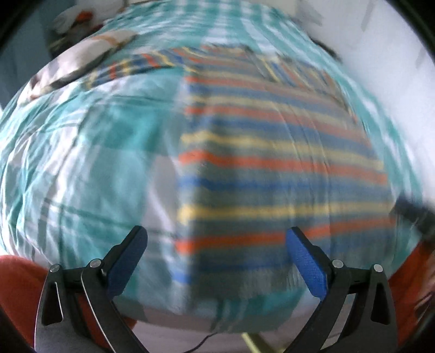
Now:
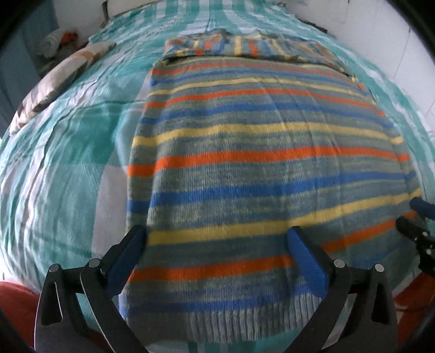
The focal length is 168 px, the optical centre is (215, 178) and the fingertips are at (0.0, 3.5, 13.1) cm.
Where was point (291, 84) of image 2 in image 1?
[299, 111]
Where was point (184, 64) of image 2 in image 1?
[215, 76]
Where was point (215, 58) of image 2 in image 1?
[240, 76]
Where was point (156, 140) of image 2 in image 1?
[200, 141]
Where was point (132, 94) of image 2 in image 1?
[170, 95]
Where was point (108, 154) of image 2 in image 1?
[158, 145]
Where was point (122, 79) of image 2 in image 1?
[159, 78]
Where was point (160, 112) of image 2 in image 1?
[200, 117]
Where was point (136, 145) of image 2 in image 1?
[184, 141]
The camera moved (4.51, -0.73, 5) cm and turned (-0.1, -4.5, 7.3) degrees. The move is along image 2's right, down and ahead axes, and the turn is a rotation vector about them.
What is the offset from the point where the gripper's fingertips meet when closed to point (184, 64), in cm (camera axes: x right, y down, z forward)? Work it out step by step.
Match in image 1: (215, 76)
Lens distortion: too large to triangulate
Estimated depth ≈ 21.1 cm
Right of the camera ≈ -4.9 cm
Down from the camera ≈ -17.7 cm
Offset = (right, down, depth) - fingertips = (-4.9, -17.7, 21.1) - (0.0, 3.5, 13.1) = (-4.9, -21.2, 8.0) cm
Would the fingertips close on that exact spot? no
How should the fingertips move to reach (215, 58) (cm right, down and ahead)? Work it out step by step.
Match in image 1: (240, 76)
Lens distortion: too large to triangulate
Estimated depth ≈ 21.6 cm
Right of the camera ≈ -0.1 cm
Down from the camera ≈ -19.1 cm
Offset = (right, down, depth) - fingertips = (-0.1, -19.1, 21.6) - (0.0, 3.5, 13.1) = (-0.1, -22.6, 8.5) cm
Would the fingertips close on that exact spot? no
